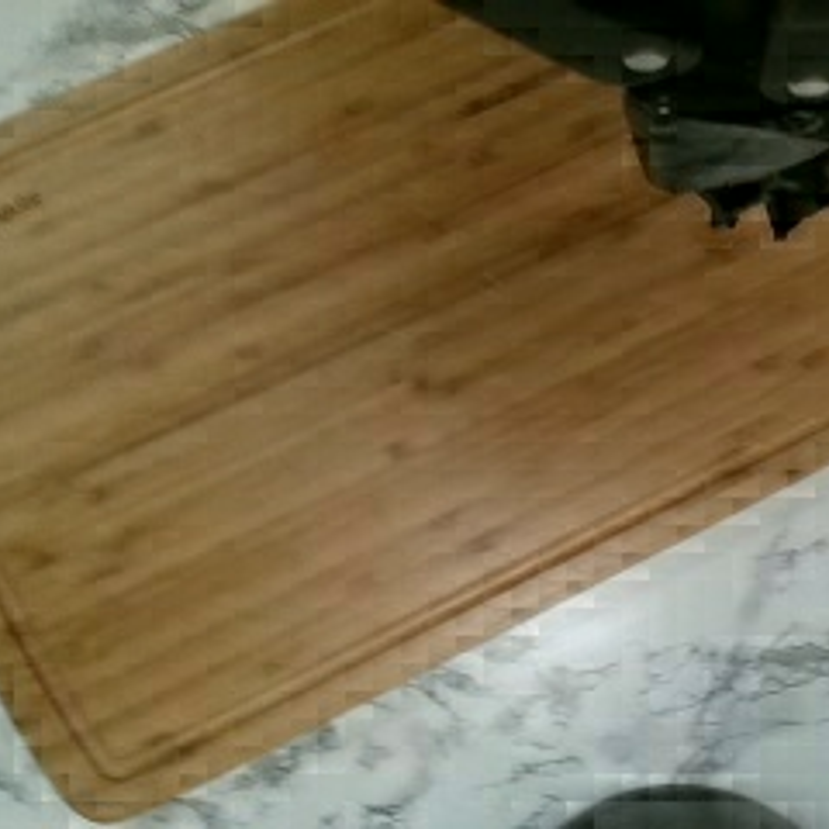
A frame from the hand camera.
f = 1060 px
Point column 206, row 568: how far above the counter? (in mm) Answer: 16mm
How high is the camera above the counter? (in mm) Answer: 464mm
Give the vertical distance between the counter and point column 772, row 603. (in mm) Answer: 0mm
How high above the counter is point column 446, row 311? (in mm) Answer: 19mm
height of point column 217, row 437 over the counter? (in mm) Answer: 18mm
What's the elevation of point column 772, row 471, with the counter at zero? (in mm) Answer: 17mm
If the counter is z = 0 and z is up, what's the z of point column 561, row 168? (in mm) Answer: 18mm
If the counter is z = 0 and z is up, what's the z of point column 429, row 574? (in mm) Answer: 17mm
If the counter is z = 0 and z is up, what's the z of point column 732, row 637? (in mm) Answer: 0mm
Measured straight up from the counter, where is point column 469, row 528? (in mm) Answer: 18mm
